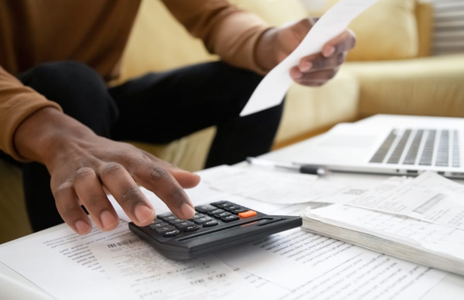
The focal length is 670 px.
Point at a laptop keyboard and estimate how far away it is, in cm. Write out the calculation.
Location: (420, 148)
Endpoints: (377, 149), (458, 147)
Apparent span = √((458 − 377)² + (149 − 147)²) = 81 px
Physical span ≈ 11.5 cm
Distance from the camera = focal length × physical span ÷ apparent span = 670 × 11.5 ÷ 81 = 95.1 cm
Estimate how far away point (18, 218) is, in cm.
113.1
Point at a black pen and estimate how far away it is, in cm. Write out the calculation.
Location: (290, 166)
Endpoints: (246, 160), (327, 172)
Apparent span = √((327 − 246)² + (172 − 160)²) = 82 px
Physical span ≈ 11.2 cm
Distance from the camera = focal length × physical span ÷ apparent span = 670 × 11.2 ÷ 82 = 91.5 cm
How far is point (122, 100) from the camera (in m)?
1.21
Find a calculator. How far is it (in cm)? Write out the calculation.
Location: (211, 229)
Endpoints: (132, 231), (300, 219)
Apparent span = √((300 − 132)² + (231 − 219)²) = 168 px
Physical span ≈ 16.1 cm
Distance from the camera = focal length × physical span ÷ apparent span = 670 × 16.1 ÷ 168 = 64.2 cm
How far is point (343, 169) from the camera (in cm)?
90.6
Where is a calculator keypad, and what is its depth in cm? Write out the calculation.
Location: (200, 218)
Endpoints: (149, 228), (256, 212)
Apparent span = √((256 − 149)² + (228 − 212)²) = 108 px
Physical span ≈ 10.7 cm
Distance from the camera = focal length × physical span ÷ apparent span = 670 × 10.7 ÷ 108 = 66.4 cm
